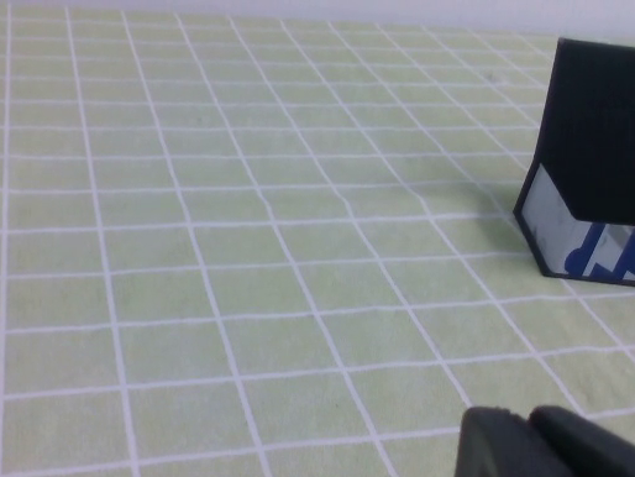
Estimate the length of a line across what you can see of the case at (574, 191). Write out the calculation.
Physical span ~ 13.1 cm
Endpoints: (574, 40), (574, 278)
Span in pixels = 278 - 40 = 238 px
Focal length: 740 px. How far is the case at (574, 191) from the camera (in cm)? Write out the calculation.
Depth = focal length * physical span / span in pixels = 740 * 13.1 / 238 = 40.7 cm
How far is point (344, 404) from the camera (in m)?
0.318
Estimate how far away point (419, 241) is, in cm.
43.0
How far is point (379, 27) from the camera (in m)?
0.746
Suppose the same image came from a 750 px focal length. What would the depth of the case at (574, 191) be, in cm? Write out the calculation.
Depth = focal length * physical span / span in pixels = 750 * 13.1 / 238 = 41.3 cm
